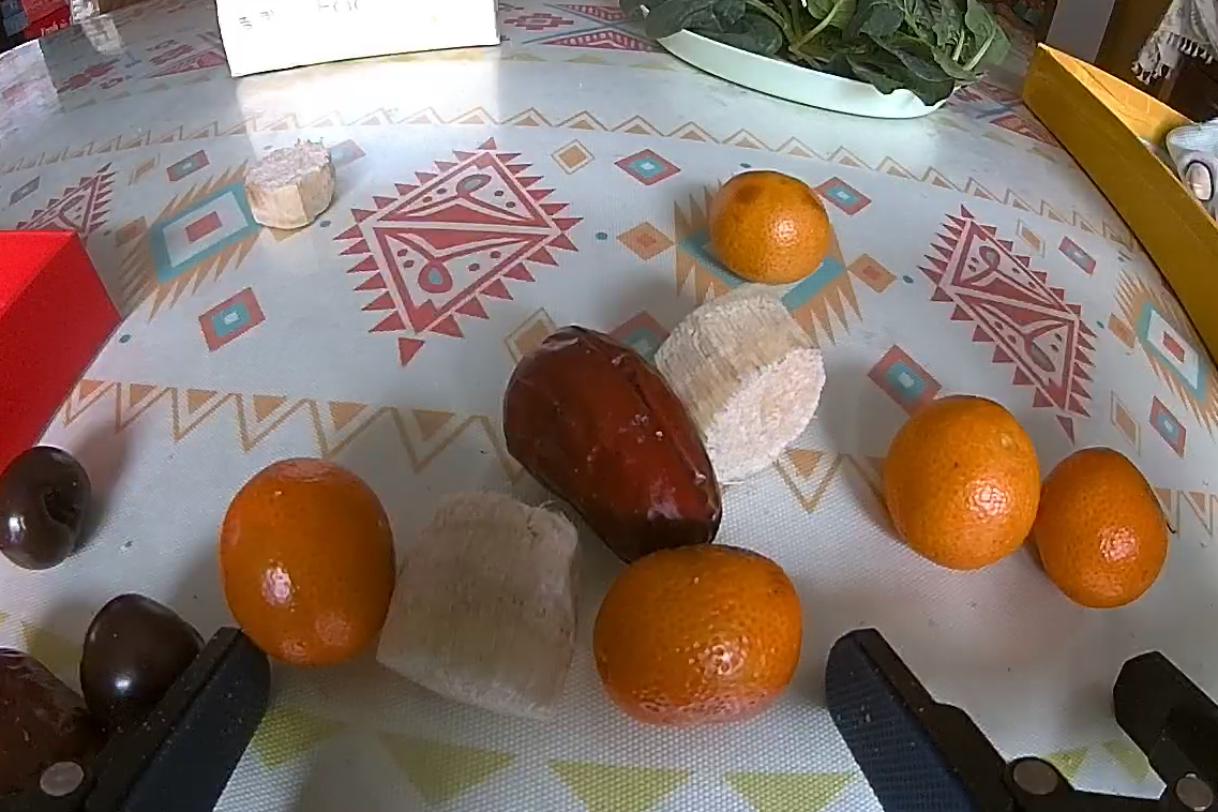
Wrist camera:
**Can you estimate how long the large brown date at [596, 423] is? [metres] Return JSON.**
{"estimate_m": 0.045}

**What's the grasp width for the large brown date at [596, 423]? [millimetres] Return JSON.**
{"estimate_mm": 26}

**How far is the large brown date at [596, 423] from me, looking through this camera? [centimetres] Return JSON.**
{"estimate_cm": 10.8}

